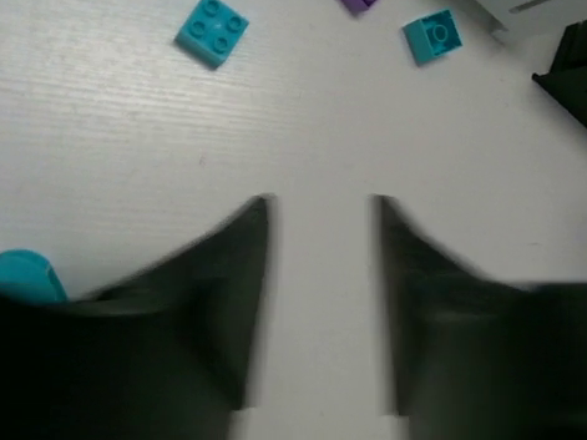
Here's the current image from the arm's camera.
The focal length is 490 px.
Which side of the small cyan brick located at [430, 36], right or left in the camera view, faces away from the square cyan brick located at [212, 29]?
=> right
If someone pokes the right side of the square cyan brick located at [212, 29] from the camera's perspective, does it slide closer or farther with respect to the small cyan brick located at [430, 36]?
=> farther
